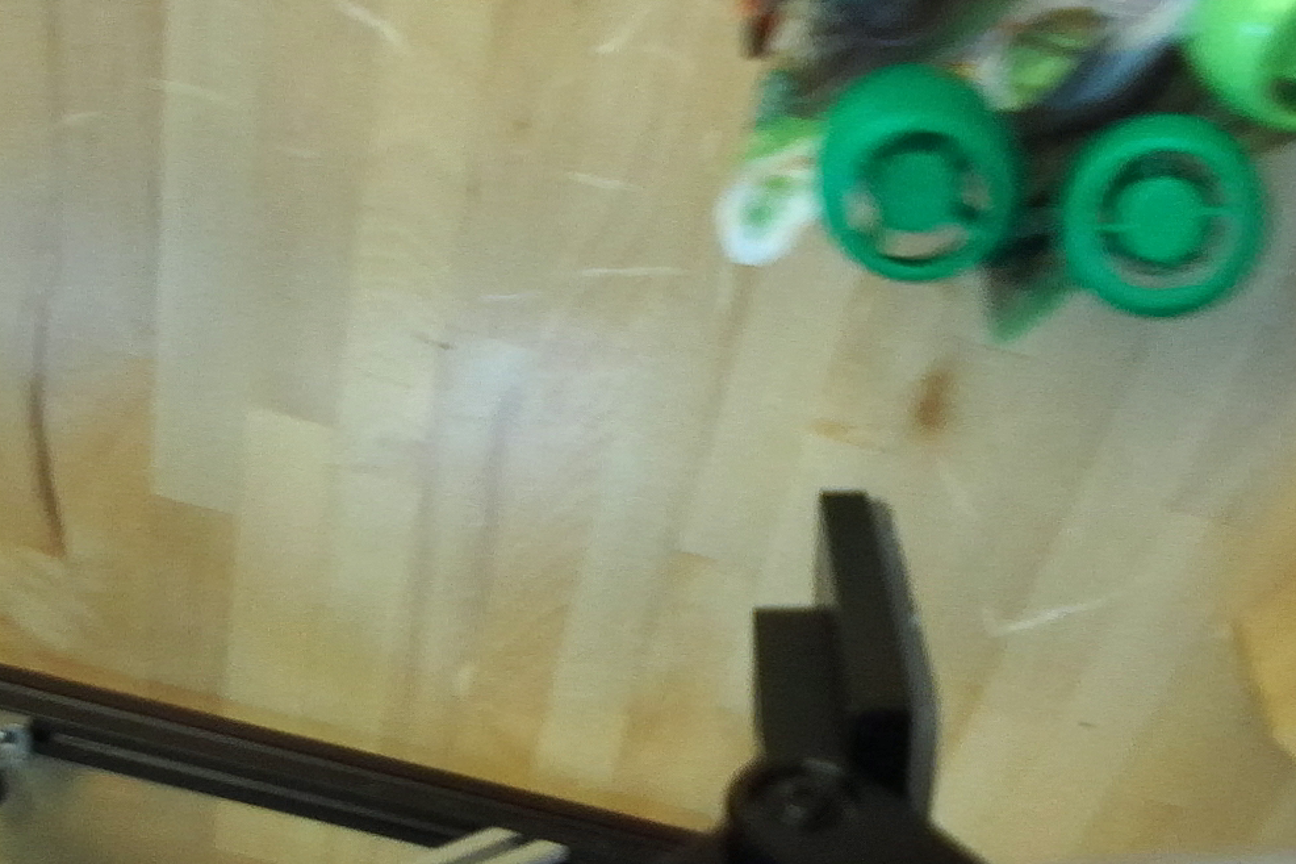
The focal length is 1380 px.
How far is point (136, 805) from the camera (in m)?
0.531
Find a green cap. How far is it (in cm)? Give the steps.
Location: (916, 168)
Endpoints: (819, 172), (1020, 172)
Size in pixels = 1020 - 819 = 201 px
Real size: about 3.1 cm
Distance from the camera = focal length * real size / size in pixels = 1380 * 3.1 / 201 = 21.3 cm
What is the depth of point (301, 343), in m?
0.417
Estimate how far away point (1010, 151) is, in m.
0.214
